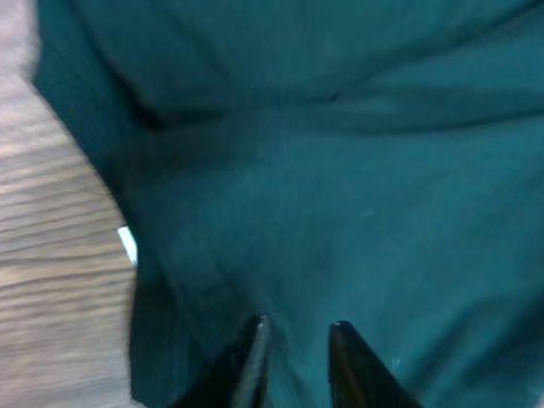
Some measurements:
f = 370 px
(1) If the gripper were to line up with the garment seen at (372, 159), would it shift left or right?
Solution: Right
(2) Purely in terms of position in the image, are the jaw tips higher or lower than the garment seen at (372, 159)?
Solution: Lower
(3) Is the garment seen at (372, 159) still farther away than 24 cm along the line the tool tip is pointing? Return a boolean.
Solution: False
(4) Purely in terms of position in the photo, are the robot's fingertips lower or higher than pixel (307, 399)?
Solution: Higher
